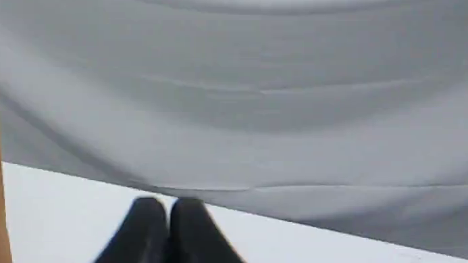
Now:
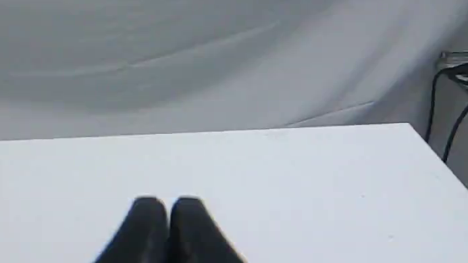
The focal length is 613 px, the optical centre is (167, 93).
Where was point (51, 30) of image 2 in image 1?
[186, 43]
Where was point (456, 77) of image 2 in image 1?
out of view
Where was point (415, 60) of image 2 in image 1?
out of view
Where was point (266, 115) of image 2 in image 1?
[389, 171]
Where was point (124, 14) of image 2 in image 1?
[263, 42]
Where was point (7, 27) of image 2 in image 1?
[144, 32]
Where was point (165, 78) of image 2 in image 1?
[290, 111]
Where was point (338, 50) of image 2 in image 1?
out of view
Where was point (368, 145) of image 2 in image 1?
out of view
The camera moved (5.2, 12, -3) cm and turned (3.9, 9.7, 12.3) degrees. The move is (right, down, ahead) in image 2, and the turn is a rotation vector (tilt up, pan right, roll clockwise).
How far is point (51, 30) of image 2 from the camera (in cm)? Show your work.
Same point in image 1: (186, 43)
Lens distortion: small
With the camera's turn undone = (186, 43) rotated by (-3.9, -9.7, -12.3) degrees = (76, 93)
Disparity in y = 93 − 30 = 63 px
Pixels from centre = 93 − 93 = 0 px
Depth = (focal length × move down − pixels from centre × move ahead) / disparity = (613 × 12 − 0 × (-3)) / 63 = (7356 − 0) / 63 = 7356 / 63 = 116.8 cm
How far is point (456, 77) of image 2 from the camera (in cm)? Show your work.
Same point in image 1: out of view, so can't triangulate
Depth ≈ 131.6 cm
